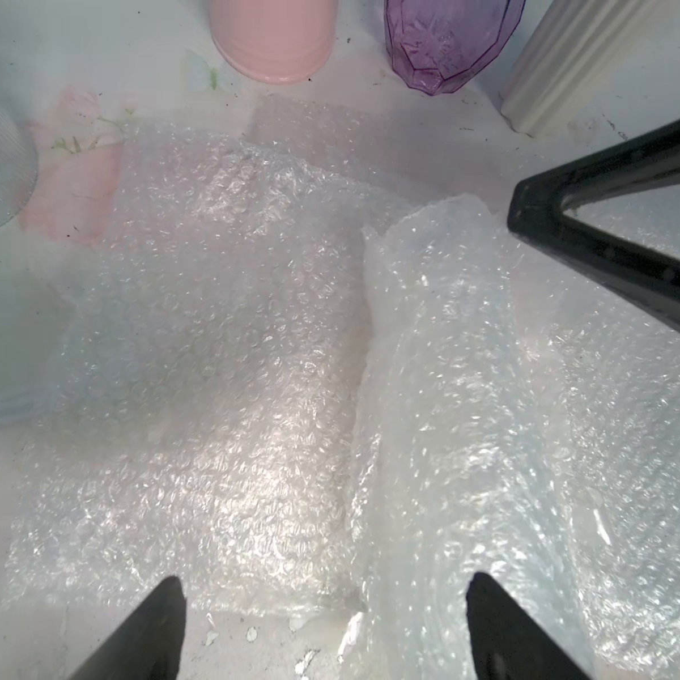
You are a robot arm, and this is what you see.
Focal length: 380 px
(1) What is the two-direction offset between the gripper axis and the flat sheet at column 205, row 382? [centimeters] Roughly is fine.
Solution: left: 8 cm, then down: 3 cm
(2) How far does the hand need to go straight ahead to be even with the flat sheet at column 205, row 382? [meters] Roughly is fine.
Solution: 0.14 m
